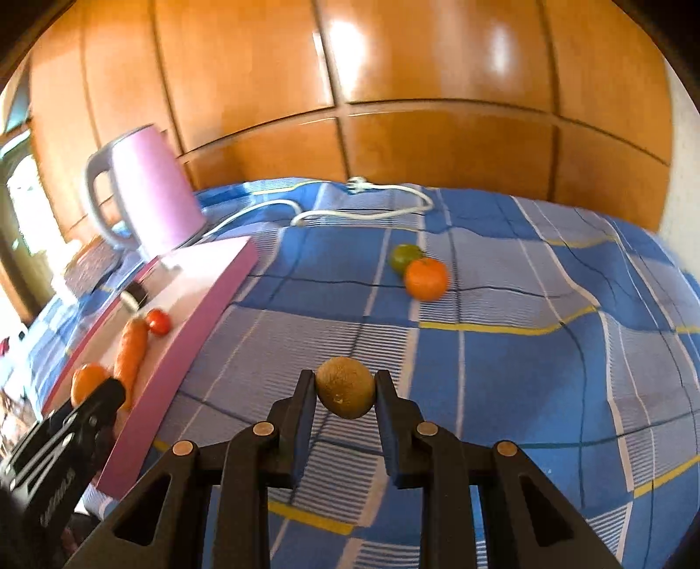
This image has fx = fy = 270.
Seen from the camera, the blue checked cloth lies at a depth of 16.8 centimeters.
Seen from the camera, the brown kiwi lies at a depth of 10.7 centimeters.
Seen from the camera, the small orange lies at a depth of 21.3 centimeters.
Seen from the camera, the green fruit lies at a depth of 24.3 centimeters.
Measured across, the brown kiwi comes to 2.5 centimeters.
